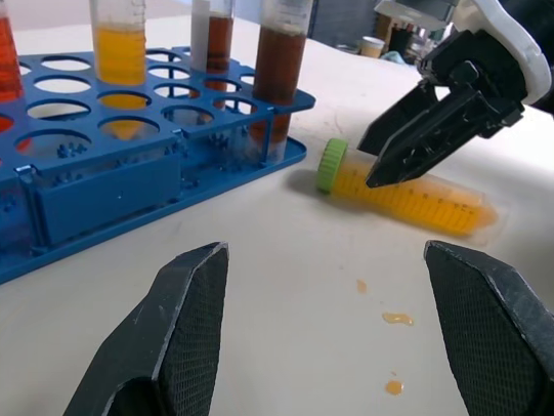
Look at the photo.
Estimate, in the real 3D scene, the distance from point (144, 244) to point (368, 383). 120 millimeters
Which is closer to the camera if you compare point (301, 164) and point (370, 240)? point (370, 240)
distance camera point (164, 113) 222 millimeters
Find the real distance, not the image one, between point (164, 113) and point (164, 287). 167 millimeters
Depth check: is point (368, 383) in front of point (144, 244) from the camera's point of view? Yes or no? yes
